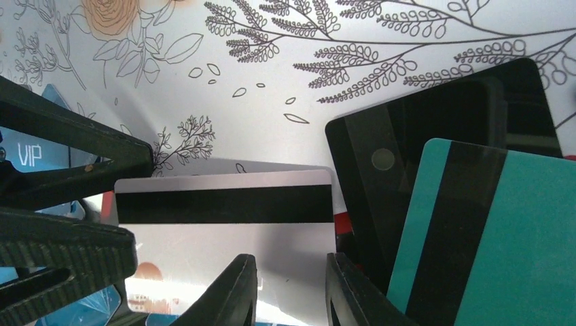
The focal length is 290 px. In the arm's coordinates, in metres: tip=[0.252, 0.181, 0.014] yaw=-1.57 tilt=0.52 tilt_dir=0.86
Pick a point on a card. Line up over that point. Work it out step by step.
Card: at (200, 219)
Spot straight below the gripper: (299, 265)
Offset right in the image ≈ -0.036 m
Offset up in the image ≈ 0.013 m
Image right, in the arm's axes = (cos(yaw), sin(yaw)) = (cos(-1.57), sin(-1.57)) = (0.001, -1.000)
Image up, in the arm's axes = (-sin(yaw), cos(yaw)) = (1.000, 0.001)
Move = offset right × image right + offset up × image up = -0.036 × (0.001, -1.000) + 0.013 × (1.000, 0.001) = (0.013, 0.036) m
New position = tip + move = (0.252, 0.181) + (0.013, 0.036) = (0.265, 0.217) m
Distance to move = √(0.013² + 0.036²) = 0.038 m
Lined up already (within 0.02 m)? 0.038 ≥ 0.02, so no
